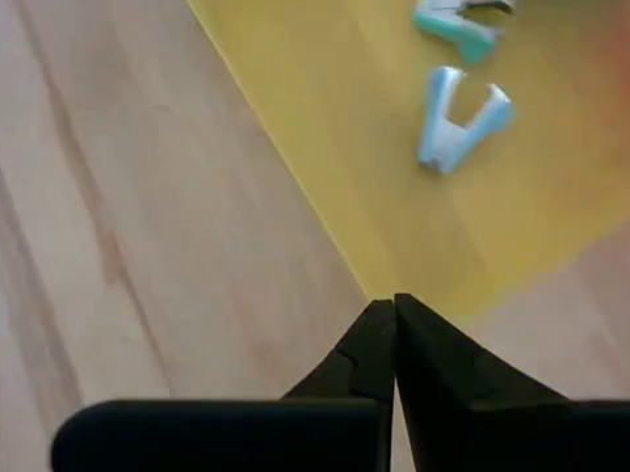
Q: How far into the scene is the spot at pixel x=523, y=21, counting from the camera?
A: about 25.6 cm
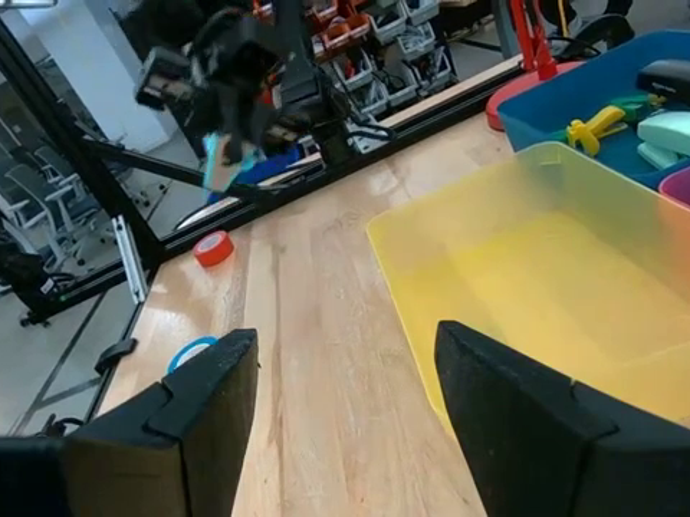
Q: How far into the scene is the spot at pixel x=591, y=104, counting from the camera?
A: about 54.9 cm
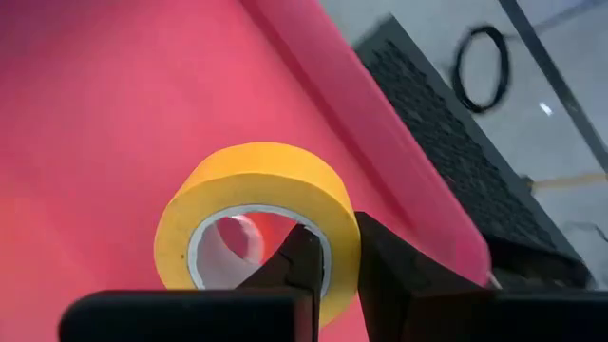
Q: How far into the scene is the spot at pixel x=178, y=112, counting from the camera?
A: about 18.1 cm
